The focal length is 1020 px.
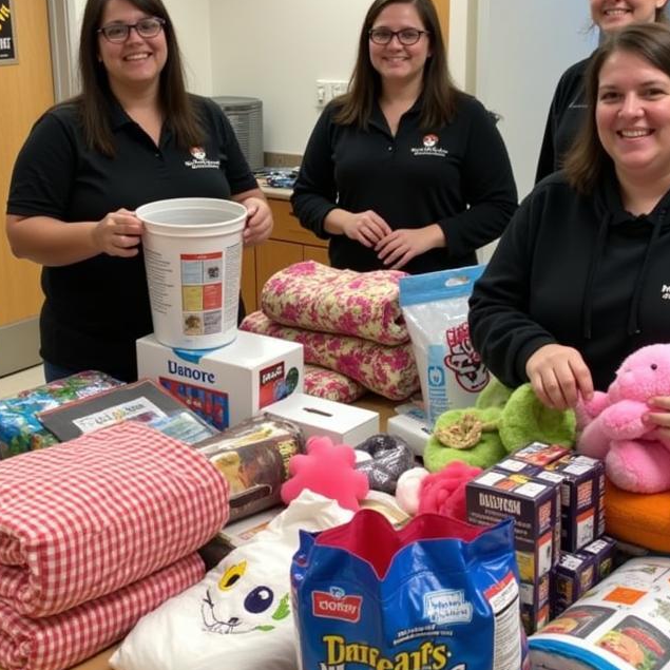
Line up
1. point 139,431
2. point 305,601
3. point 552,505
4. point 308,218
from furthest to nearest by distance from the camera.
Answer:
point 308,218 > point 139,431 > point 552,505 > point 305,601

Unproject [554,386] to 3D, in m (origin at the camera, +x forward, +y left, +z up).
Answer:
(1.39, -0.29, -0.07)

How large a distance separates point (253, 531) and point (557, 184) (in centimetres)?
68

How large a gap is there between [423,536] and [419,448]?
2.26ft

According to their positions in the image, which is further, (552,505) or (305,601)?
(552,505)

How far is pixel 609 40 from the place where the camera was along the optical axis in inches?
60.0

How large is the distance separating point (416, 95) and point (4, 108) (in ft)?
8.18

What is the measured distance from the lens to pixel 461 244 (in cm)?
236

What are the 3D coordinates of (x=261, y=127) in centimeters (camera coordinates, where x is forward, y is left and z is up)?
(498, 36, 102)

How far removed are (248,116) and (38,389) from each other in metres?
3.28

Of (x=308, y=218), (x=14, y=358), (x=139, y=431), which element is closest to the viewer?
(x=139, y=431)

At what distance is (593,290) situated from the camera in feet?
4.82

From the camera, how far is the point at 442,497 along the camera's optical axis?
130 centimetres

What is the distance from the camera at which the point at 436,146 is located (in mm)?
2397

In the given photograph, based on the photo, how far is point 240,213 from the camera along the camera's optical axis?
1804 millimetres

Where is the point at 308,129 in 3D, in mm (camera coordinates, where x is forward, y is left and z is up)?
(4905, 127, 993)

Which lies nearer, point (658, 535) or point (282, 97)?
point (658, 535)

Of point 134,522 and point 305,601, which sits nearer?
point 305,601

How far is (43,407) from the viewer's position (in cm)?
168

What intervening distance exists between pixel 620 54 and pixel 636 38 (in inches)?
1.2

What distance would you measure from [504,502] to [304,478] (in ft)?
1.27

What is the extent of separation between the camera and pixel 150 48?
1970 mm

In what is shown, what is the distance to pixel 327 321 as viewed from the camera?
6.34ft
